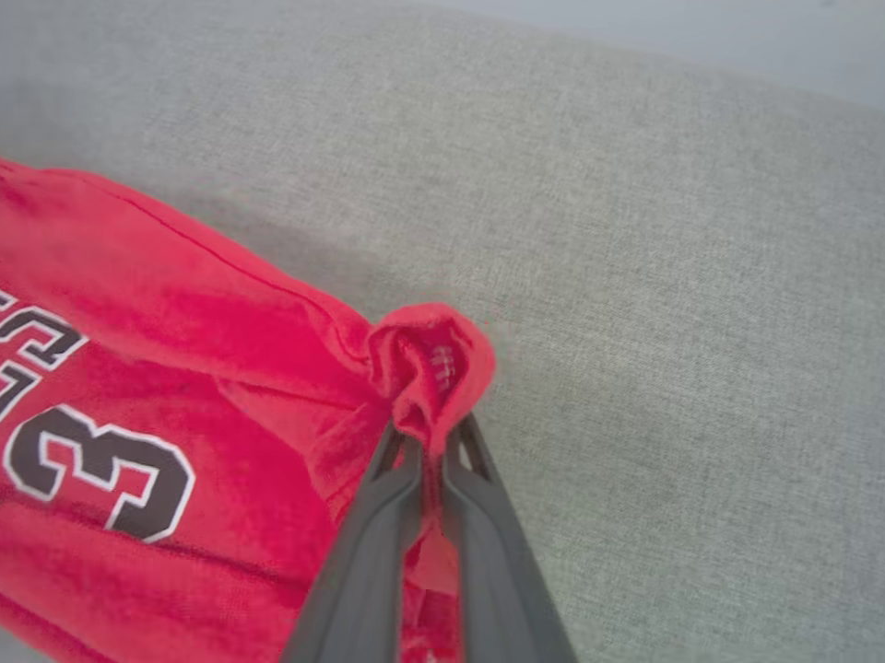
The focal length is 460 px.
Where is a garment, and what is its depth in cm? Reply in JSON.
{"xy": [149, 394], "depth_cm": 18.4}
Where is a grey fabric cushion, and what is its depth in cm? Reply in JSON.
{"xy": [718, 242], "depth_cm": 20.4}
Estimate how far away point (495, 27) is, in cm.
26.2
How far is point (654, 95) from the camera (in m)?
0.237
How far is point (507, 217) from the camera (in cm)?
20.9
